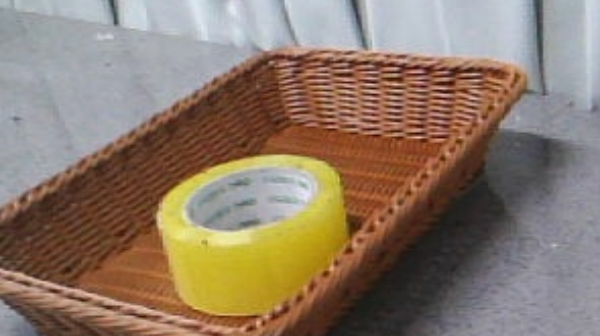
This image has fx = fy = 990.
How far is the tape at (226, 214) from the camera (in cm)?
57.2
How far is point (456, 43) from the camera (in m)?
0.846
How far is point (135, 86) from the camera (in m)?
0.957
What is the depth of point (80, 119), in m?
0.903
